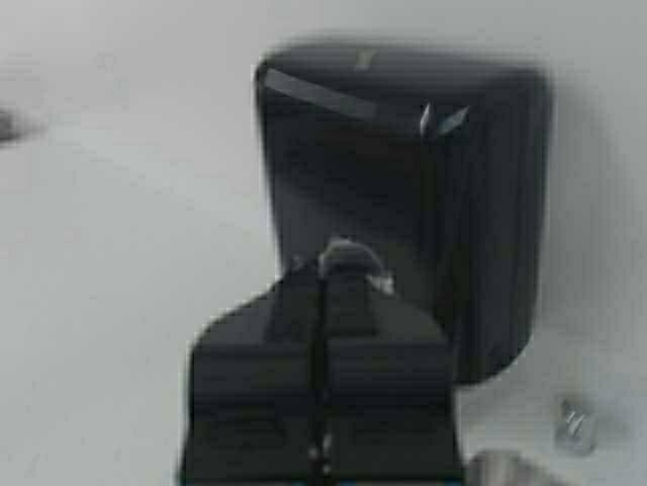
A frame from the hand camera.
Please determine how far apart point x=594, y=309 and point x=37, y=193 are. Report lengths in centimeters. 120.6
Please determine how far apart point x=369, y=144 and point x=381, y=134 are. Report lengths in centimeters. 1.3
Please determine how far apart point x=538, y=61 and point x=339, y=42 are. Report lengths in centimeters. 23.3
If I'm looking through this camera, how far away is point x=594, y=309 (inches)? 24.0
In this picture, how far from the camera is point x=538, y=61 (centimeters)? 55.4
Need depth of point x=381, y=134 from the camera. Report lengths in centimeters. 51.3
